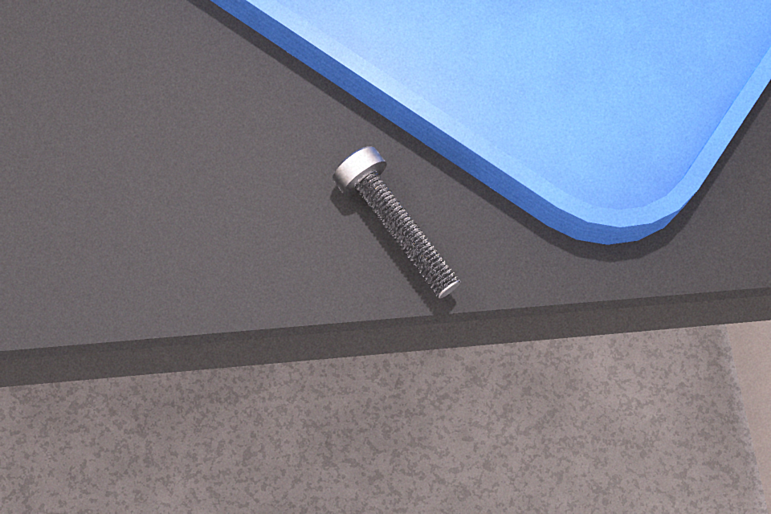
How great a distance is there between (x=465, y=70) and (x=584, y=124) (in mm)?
39

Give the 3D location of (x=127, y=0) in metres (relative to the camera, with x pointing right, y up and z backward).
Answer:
(-0.078, 0.077, -0.389)

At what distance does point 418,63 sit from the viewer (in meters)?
0.388

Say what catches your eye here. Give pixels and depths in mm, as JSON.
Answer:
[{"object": "bolt", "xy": [393, 216], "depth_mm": 361}]

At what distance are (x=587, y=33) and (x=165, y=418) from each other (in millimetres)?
629

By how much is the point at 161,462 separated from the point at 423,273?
24.66 inches

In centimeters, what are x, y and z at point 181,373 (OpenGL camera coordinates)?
(-15.3, -8.8, -96.8)

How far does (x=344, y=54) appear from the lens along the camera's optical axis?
37.5 cm

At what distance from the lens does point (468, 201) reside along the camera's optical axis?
0.377 meters

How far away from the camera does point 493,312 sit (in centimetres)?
36.6

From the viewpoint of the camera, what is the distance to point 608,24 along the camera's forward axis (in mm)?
400

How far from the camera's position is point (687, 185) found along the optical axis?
1.218 ft

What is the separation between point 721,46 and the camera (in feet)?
1.319

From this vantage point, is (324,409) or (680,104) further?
(324,409)

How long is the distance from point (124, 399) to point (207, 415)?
2.45 inches

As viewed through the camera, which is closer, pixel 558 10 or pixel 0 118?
pixel 0 118

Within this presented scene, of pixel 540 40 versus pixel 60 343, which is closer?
pixel 60 343

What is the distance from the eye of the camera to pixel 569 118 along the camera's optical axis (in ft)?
1.270
